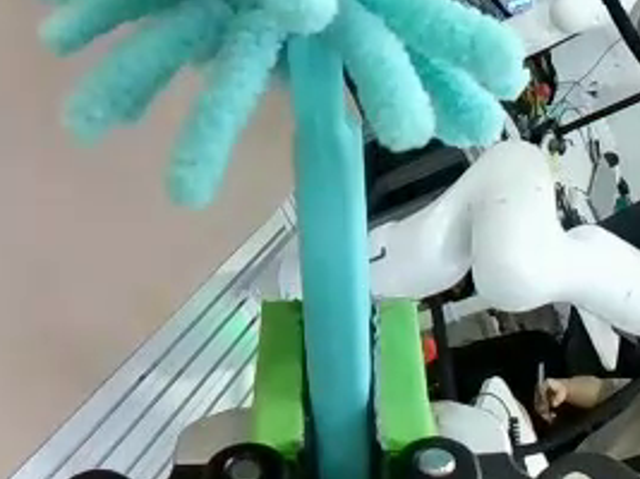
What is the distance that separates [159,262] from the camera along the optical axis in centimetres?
83.8

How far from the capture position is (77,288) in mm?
740

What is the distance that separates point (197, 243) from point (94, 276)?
0.517 ft

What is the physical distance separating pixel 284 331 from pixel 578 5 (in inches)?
80.56

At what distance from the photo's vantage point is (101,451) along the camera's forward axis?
2.331 feet

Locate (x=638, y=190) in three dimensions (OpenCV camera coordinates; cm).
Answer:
(143.4, -20.2, 374.5)

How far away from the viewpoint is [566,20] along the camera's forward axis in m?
2.01

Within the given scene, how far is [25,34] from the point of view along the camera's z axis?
0.77 metres

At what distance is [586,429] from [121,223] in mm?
1813

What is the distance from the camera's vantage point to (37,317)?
694 mm

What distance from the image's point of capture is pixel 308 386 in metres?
0.13

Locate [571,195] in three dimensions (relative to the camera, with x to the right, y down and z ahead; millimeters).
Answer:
(729, -120, 2454)

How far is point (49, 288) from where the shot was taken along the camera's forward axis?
714 mm

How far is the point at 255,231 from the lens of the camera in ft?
3.24

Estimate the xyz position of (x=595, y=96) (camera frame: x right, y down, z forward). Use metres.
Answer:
(0.996, -0.503, 3.007)

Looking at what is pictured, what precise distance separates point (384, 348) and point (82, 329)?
638 mm
